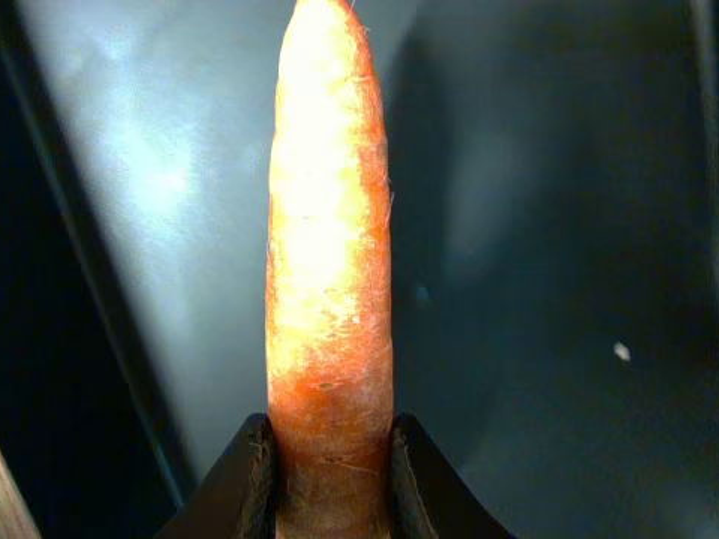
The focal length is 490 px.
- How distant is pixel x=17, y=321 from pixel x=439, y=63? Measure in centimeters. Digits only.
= 11.7
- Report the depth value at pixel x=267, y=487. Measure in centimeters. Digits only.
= 7.9
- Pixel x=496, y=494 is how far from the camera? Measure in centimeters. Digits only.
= 15.3
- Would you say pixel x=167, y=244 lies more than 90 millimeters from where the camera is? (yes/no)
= Yes
